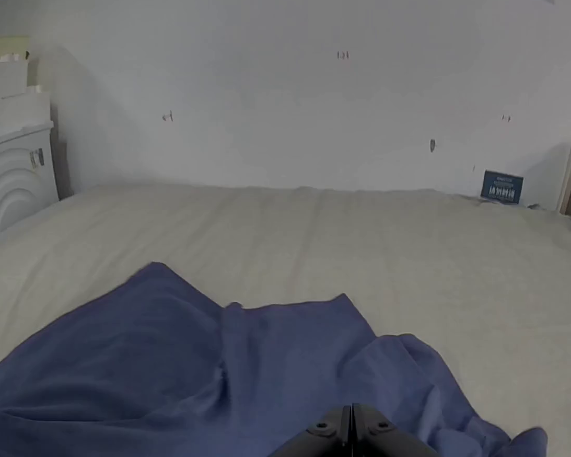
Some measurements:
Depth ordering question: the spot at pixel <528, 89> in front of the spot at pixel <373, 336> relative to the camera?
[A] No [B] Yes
[A]
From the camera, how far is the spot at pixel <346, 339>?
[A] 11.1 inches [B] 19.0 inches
[A]
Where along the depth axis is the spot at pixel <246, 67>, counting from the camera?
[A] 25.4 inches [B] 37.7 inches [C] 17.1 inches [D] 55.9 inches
[B]
